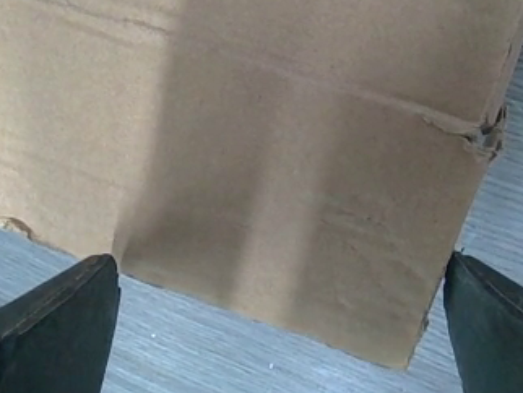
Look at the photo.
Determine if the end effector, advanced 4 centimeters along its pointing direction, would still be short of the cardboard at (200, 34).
No

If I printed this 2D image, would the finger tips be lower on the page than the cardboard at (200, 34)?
Yes

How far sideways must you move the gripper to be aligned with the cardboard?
Left 1.5 centimeters

